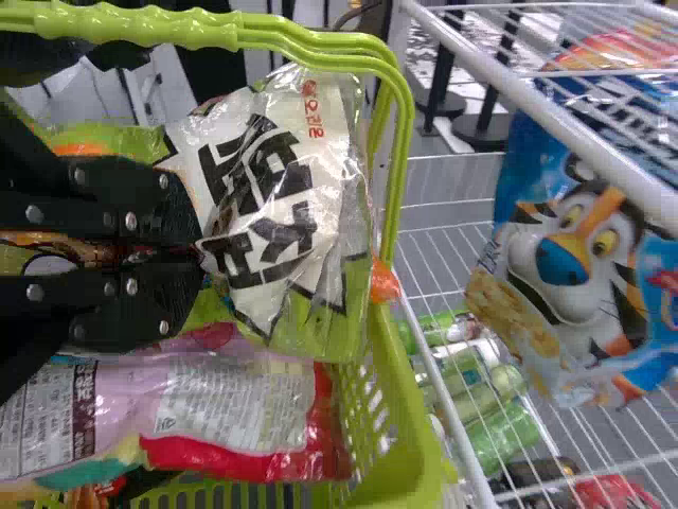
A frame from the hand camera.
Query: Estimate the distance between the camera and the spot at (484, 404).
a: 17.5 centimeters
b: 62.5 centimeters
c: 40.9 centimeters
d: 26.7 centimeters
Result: b
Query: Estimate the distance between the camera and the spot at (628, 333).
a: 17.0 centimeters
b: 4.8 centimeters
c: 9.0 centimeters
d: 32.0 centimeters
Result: d
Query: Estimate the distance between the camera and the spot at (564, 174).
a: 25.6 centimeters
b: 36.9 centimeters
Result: b
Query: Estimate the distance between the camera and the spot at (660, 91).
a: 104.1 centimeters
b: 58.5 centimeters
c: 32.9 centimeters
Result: c
